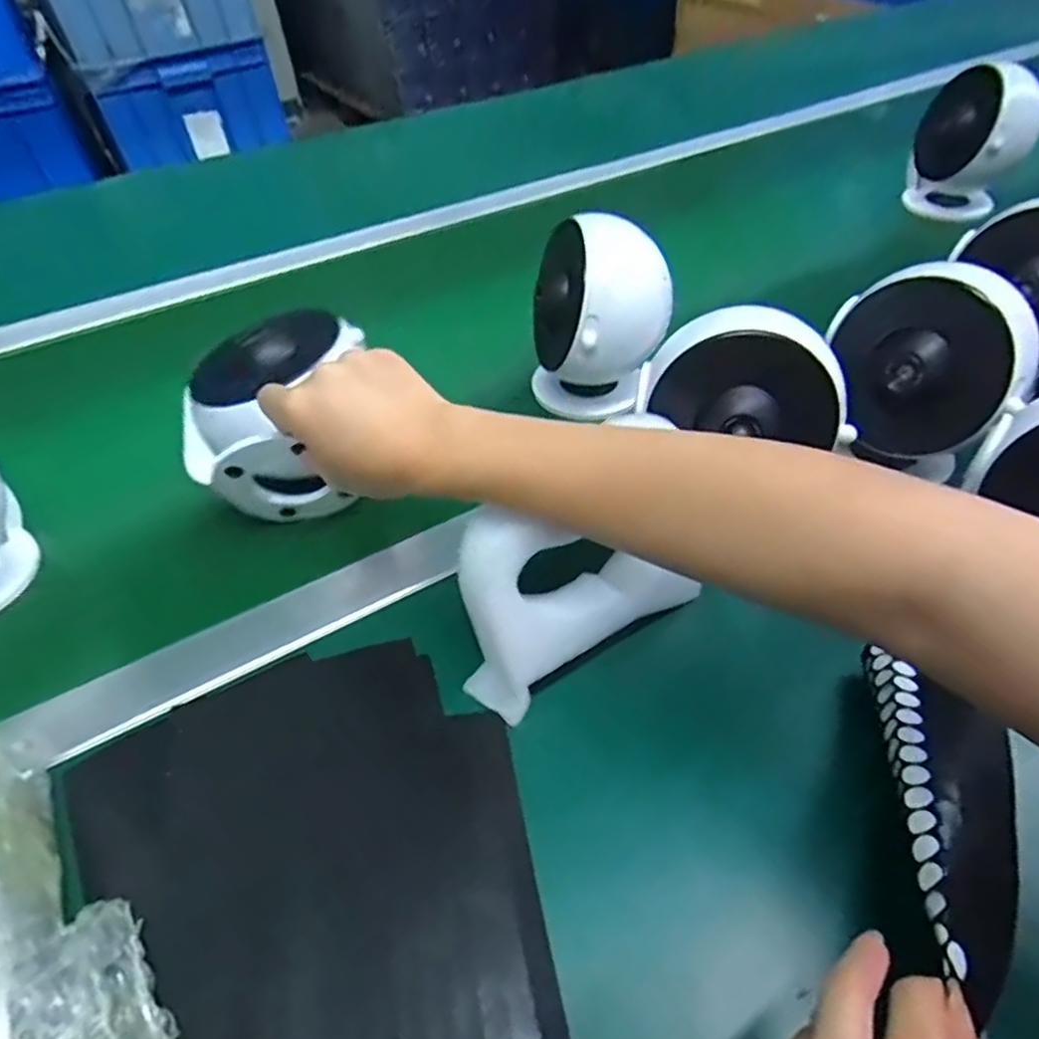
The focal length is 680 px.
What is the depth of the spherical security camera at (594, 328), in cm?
46.4
